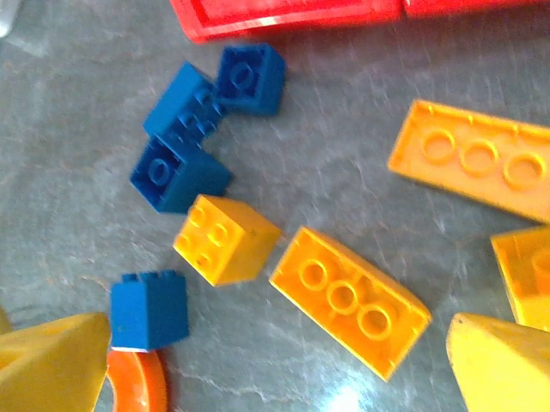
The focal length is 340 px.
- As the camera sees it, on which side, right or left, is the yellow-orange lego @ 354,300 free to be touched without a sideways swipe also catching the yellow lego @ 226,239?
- right
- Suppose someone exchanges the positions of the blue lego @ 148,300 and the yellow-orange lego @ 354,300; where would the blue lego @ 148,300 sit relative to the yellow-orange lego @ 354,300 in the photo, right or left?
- right
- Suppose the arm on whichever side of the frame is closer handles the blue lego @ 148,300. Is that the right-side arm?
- no
